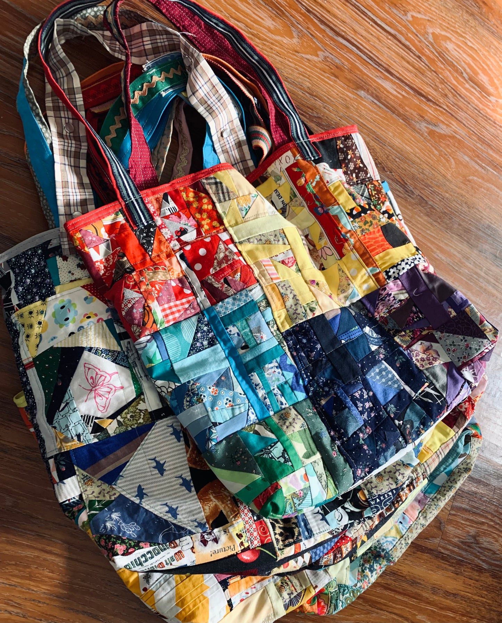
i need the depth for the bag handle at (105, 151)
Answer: Looking through the camera, the bag handle at (105, 151) is about 69.5 centimetres away.
